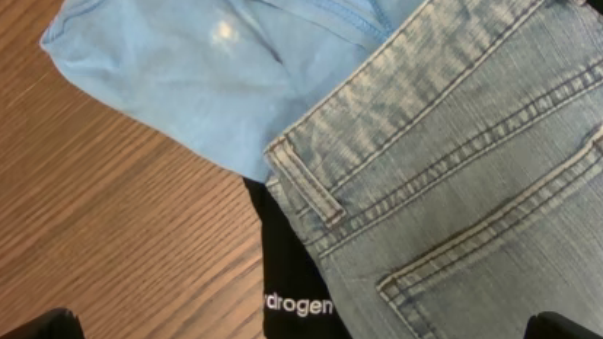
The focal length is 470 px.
> Give an estimate of the distance between the surface at (99, 269) and the surface at (271, 188). (in cm) Leave out the unit.
12.3
> How far from the camera would you say the surface at (79, 137) is? (in cm) Leave out the unit.
29.8
> closer one? the surface at (350, 243) / the surface at (13, 57)
surface at (350, 243)
> Looking at this photo, what's the depth of the surface at (271, 188)? (in cm) Leave out the unit.
26.0
> the depth at the surface at (47, 138)? (in cm) Leave out the unit.
30.0
> Depth of the surface at (99, 269) from the viewer? (in cm) Leave out the unit.
29.1
> Depth estimate for the surface at (25, 133), please. (in cm) Leave out the unit.
30.2
> How far are the surface at (350, 243) and the surface at (79, 137) from each other? (in cm) Leave out the unit.
18.4
